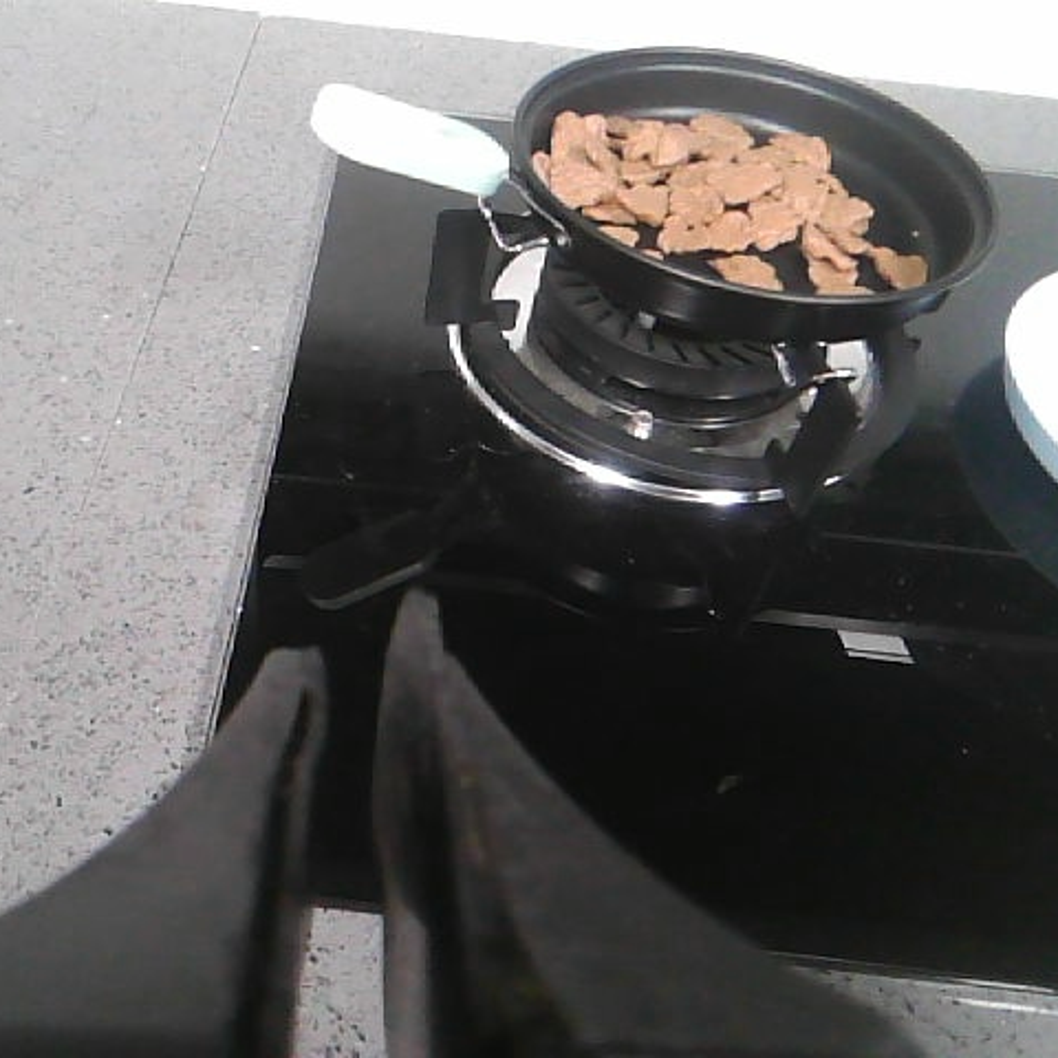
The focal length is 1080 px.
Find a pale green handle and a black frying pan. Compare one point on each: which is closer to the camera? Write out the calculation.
Pale green handle: pixel (375, 131), depth: about 31.4 cm
Black frying pan: pixel (929, 192), depth: about 39.4 cm
Compare the depths: 31.4 < 39.4
Answer: pale green handle
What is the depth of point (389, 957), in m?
0.11
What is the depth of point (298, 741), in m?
0.10
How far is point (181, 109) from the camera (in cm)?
55.4
